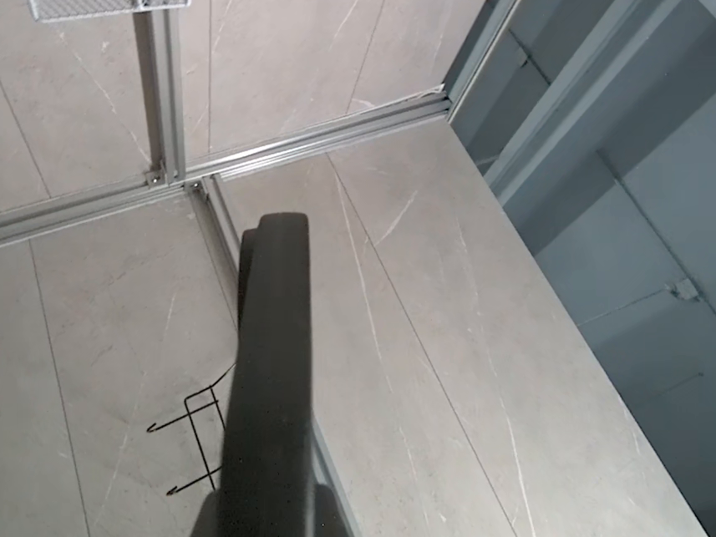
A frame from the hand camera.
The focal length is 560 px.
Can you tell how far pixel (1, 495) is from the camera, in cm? approx. 66.5 cm
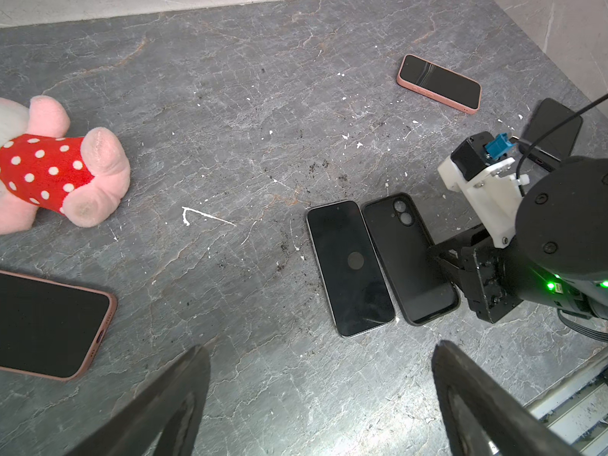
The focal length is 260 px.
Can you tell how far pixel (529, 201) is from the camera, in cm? approx. 12.7 cm
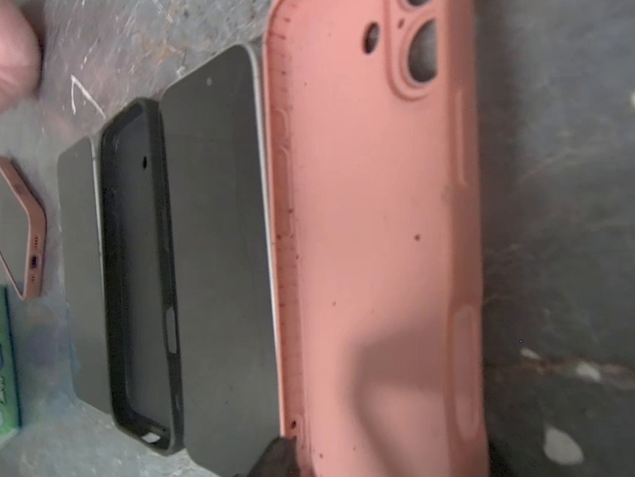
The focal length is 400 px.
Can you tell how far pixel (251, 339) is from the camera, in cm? approx. 15.4 cm
